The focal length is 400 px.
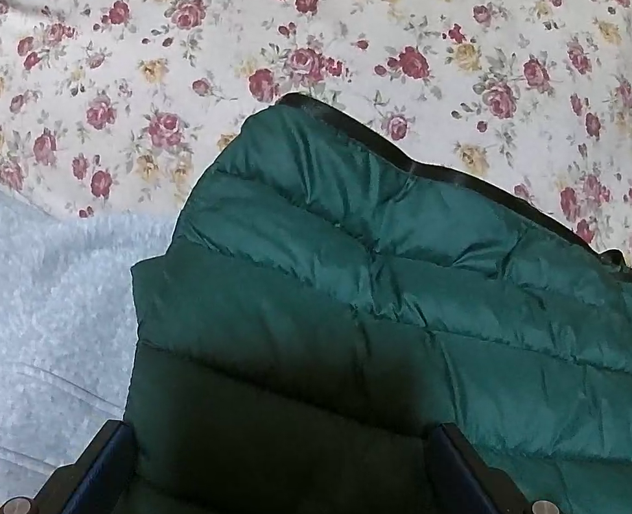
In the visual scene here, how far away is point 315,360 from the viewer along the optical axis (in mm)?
123

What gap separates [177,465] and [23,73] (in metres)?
0.379

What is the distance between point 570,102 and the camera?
27.5cm

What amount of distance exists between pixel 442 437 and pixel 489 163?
0.790 ft

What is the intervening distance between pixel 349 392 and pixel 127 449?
0.069 meters

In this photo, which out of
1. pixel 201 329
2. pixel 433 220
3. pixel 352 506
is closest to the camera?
pixel 352 506

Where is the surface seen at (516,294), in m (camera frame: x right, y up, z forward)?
(0.088, -0.013, 0.160)

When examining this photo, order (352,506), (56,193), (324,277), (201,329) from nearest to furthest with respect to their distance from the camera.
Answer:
1. (352,506)
2. (201,329)
3. (324,277)
4. (56,193)

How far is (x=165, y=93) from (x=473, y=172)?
239mm

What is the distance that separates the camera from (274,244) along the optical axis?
152 millimetres

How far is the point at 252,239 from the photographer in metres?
0.152

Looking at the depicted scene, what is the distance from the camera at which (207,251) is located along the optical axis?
0.150m

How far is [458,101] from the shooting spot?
0.277m

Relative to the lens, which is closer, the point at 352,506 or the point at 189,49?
the point at 352,506

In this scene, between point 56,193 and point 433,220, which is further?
point 56,193

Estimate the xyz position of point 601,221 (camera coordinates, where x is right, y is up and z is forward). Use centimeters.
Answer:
(25.4, 4.3, 28.9)

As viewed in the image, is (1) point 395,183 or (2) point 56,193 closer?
(1) point 395,183

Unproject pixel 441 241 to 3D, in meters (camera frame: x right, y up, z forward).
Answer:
(0.056, 0.008, 0.172)

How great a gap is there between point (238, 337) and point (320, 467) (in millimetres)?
48

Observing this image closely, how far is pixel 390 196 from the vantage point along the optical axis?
176 mm

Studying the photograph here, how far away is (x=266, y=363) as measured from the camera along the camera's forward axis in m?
0.120

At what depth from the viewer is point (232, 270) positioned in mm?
144

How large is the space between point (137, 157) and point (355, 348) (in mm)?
231
